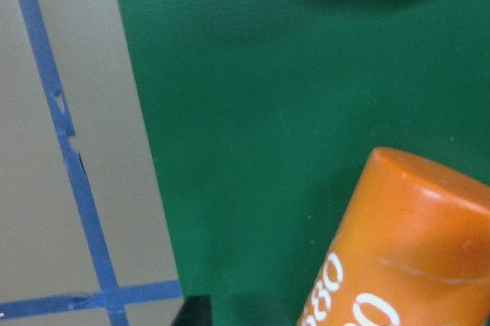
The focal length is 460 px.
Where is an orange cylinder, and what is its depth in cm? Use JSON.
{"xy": [428, 246], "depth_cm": 11.3}
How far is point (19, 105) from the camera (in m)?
0.23
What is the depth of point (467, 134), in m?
0.14
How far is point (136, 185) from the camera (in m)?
0.23
